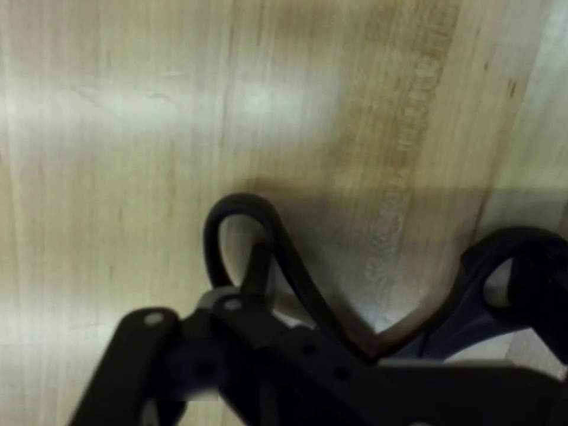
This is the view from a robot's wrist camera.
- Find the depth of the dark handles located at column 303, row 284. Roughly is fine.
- approx. 6 in
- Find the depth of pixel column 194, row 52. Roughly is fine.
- approx. 5 in
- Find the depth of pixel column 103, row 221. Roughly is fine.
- approx. 6 in
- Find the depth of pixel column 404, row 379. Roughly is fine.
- approx. 3 in
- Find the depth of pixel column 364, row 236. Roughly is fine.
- approx. 6 in
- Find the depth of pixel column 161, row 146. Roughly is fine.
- approx. 6 in
